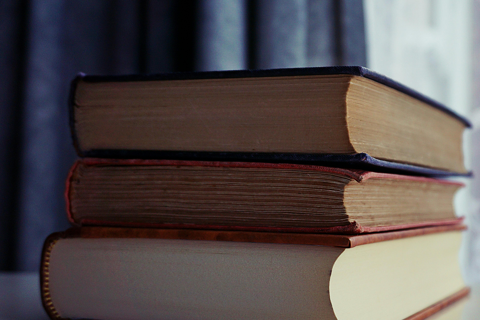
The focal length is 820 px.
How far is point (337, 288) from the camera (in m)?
0.364
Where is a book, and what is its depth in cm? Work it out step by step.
Position in the image: (252, 284)
Opposite edges: (40, 281), (467, 290)
Size in the image = √((467 − 40)² + (290 − 281)²) = 427 px
Real size ≈ 20.2 cm
Depth = focal length × real size ÷ size in the image = 820 × 20.2 ÷ 427 = 38.8 cm
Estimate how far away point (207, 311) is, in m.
0.384
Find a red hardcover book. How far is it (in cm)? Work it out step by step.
Position in the image: (252, 195)
Opposite edges: (68, 189), (452, 202)
Size in the image = √((452 − 68)² + (202 − 189)²) = 384 px
Real size ≈ 18.4 cm
Depth = focal length × real size ÷ size in the image = 820 × 18.4 ÷ 384 = 39.3 cm
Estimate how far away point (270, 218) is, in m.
0.381
